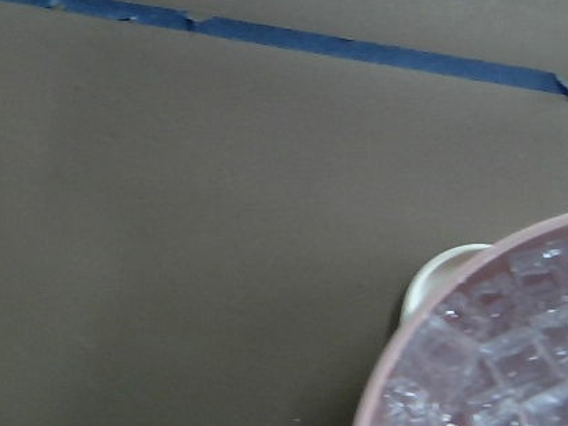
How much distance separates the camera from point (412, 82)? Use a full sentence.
Measured from the camera, point (412, 82) is 31.3 cm away.

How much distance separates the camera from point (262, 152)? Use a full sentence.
Measured from the camera, point (262, 152) is 31.3 cm away.

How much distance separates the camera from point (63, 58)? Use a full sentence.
Measured from the camera, point (63, 58) is 31.7 cm away.

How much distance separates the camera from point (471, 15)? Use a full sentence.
Measured from the camera, point (471, 15) is 31.4 cm away.

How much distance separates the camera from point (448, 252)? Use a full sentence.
Measured from the camera, point (448, 252) is 30.1 cm away.

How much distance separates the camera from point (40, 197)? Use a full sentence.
Measured from the camera, point (40, 197) is 31.3 cm away.

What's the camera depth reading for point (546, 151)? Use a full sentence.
The depth at point (546, 151) is 30.9 cm.

